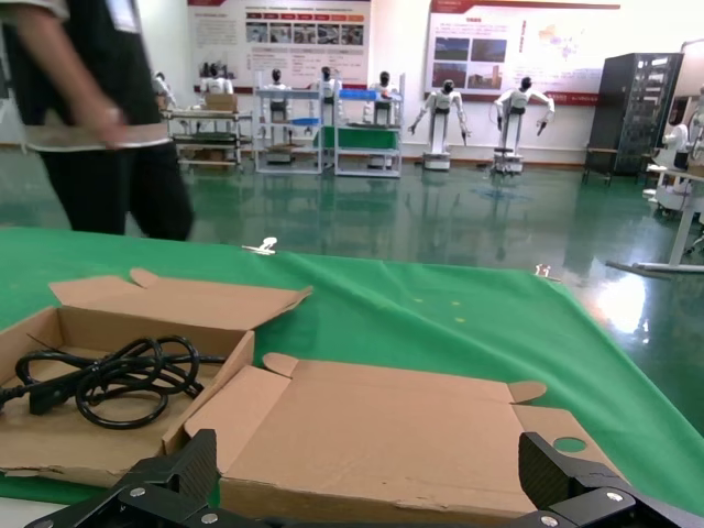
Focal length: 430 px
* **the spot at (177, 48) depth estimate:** 19.1 feet
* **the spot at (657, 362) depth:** 6.7 feet
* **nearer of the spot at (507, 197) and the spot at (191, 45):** The spot at (507, 197)
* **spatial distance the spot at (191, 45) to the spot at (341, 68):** 6.9 feet
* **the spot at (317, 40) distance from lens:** 19.1 feet
